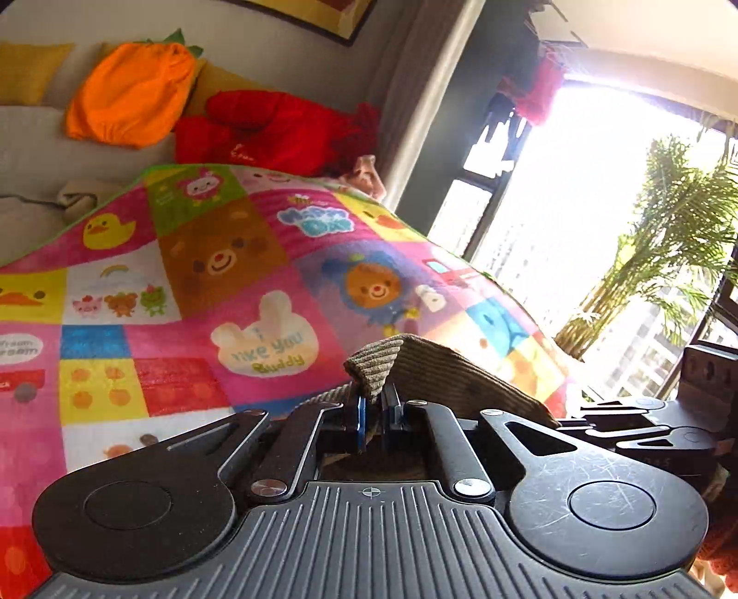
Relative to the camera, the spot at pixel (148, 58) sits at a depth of 0.673 meters.
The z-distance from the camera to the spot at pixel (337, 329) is 0.498 meters.
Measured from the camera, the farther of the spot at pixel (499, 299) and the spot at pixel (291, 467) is the spot at pixel (499, 299).
